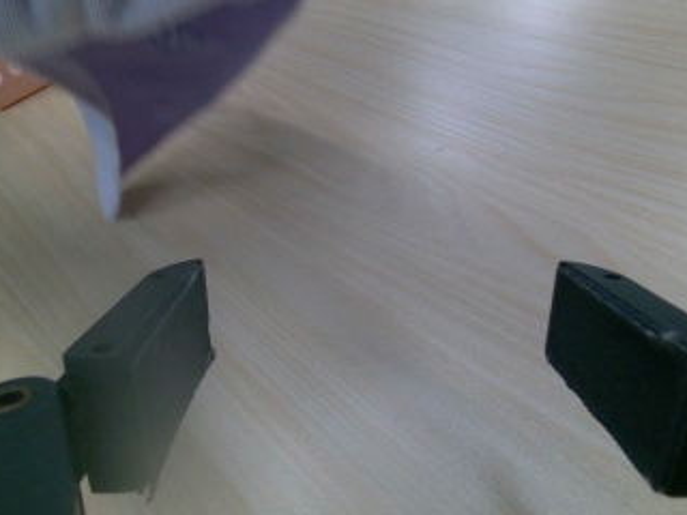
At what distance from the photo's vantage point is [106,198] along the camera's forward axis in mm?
247

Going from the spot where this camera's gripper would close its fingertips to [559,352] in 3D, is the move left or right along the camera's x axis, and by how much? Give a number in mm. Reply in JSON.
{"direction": "right", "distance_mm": 37}

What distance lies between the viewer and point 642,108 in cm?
23.5

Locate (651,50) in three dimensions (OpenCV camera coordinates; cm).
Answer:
(17.6, -11.8, 26.7)

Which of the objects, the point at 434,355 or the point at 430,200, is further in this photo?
the point at 430,200

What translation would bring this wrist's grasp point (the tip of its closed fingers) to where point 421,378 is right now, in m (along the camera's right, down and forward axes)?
(0.020, 0.036, 0.049)

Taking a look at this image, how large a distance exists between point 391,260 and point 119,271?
12.8cm

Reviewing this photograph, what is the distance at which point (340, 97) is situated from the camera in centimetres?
28.4

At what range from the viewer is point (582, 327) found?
87 mm

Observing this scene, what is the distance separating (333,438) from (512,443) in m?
0.056

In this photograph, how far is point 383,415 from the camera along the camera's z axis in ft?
0.511

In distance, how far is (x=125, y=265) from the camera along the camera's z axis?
0.721 ft

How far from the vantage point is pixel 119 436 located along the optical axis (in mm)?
67

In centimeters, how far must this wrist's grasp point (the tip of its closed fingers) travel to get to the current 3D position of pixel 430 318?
7.1

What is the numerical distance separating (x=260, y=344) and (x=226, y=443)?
38 mm

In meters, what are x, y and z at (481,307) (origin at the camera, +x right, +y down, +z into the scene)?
(0.052, 0.019, 0.176)

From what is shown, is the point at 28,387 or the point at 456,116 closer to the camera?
the point at 28,387

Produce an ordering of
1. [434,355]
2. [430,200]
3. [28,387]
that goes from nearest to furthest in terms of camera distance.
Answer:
[28,387], [434,355], [430,200]

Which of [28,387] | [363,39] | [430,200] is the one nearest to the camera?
[28,387]

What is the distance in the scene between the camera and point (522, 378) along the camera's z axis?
0.156 meters

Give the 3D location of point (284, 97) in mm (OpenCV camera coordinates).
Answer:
(-37, -101, 294)

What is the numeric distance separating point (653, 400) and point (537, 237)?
0.131 metres

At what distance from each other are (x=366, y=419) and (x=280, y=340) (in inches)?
1.81

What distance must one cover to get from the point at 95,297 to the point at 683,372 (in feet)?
0.708

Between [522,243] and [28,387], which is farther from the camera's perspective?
[522,243]

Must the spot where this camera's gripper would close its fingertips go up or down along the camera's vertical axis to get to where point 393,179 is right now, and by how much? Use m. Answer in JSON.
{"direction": "up", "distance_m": 0.045}

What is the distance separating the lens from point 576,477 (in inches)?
5.33
